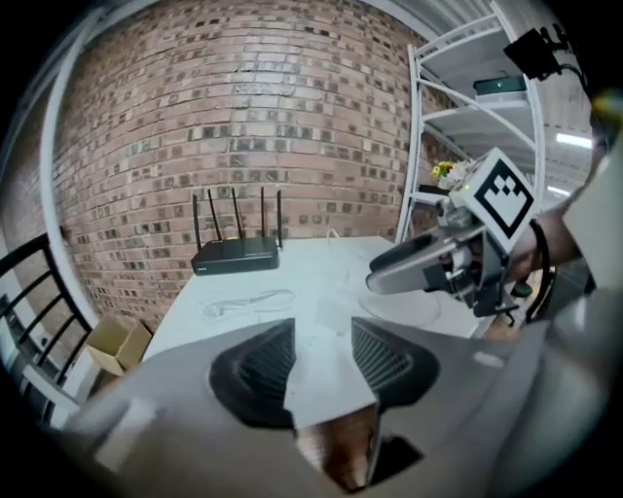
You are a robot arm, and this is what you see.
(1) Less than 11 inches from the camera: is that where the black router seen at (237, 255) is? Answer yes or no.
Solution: no
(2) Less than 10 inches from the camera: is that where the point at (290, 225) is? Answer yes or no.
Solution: no
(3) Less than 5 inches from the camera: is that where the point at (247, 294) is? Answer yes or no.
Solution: no
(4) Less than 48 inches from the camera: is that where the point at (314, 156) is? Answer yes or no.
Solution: yes
